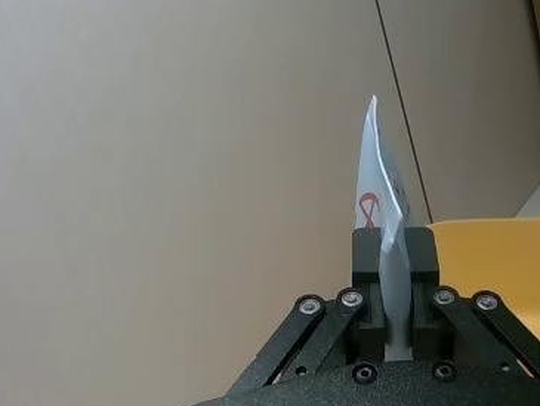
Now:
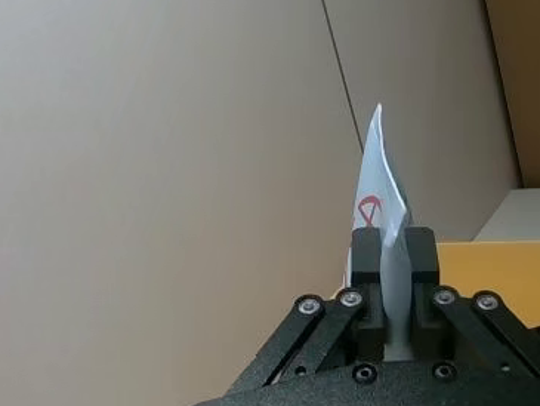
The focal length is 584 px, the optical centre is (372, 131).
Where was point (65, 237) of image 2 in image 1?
[133, 201]
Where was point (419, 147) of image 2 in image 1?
[462, 124]
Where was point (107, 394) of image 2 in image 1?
[172, 352]
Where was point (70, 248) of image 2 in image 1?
[138, 211]
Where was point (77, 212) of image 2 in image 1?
[144, 177]
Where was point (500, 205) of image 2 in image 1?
out of view
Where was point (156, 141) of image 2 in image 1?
[215, 111]
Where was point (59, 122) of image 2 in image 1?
[128, 89]
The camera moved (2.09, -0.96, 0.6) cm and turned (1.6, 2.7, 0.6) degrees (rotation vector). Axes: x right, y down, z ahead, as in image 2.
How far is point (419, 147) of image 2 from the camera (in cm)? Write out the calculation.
Match in image 1: (462, 124)
Lens distortion: small
Corrected for the turn = (462, 124) rotated by (-1.6, -2.7, -0.6) degrees = (434, 140)
Disparity in x = 434 - 419 = 15 px
Pixels from centre = 434 - 372 = 62 px
Depth = (focal length * move right - pixels from centre * move ahead) / disparity = (584 * 2.09 - 62 * 0.6) / 15 = (1220.56 - 37.2) / 15 = 1183.36 / 15 = 78.9 cm
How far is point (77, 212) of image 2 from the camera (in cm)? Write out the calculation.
Match in image 1: (144, 177)
Lens distortion: small
Corrected for the turn = (144, 177) rotated by (-1.6, -2.7, -0.6) degrees = (112, 197)
Disparity in x = 112 - 77 = 35 px
Pixels from centre = 112 - 372 = -260 px
Depth = (focal length * move right - pixels from centre * move ahead) / disparity = (584 * 2.09 - (-260) * 0.6) / 35 = (1220.56 - (-156)) / 35 = 1376.56 / 35 = 39.3 cm
